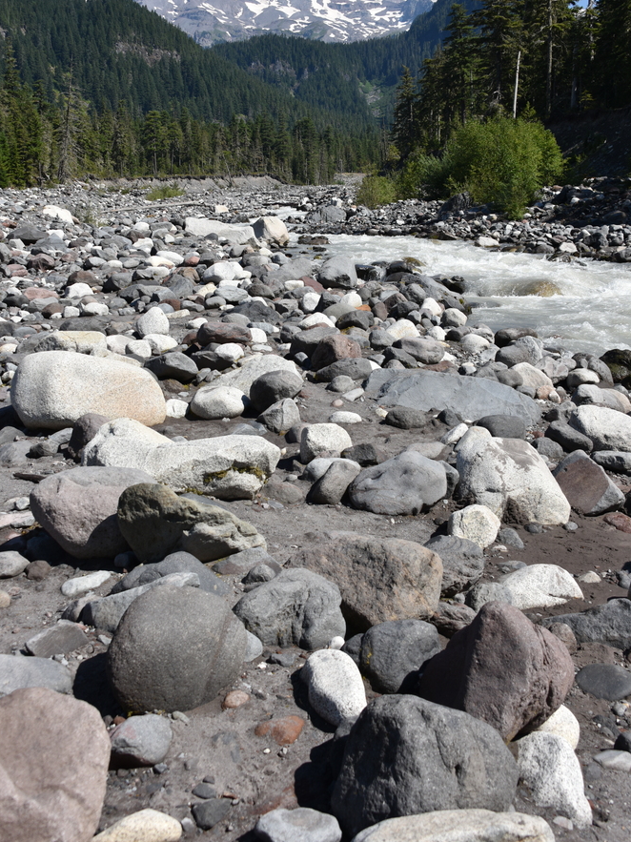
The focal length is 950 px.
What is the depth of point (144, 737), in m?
2.603
